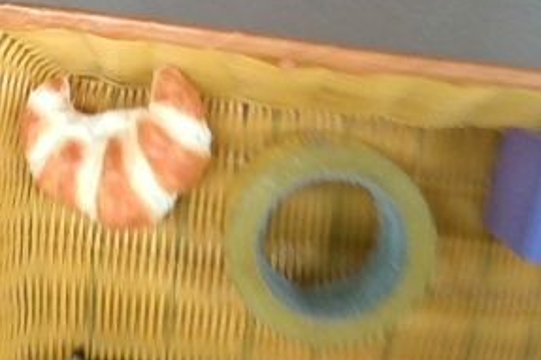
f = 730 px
How wide do my fingers need to spread to hold the tape at column 359, row 304? Answer in centimetres. 11.1 cm
Can you measure the basket at column 46, row 281 to the tape at column 359, row 304? Answer in centimetres. 18.3 cm
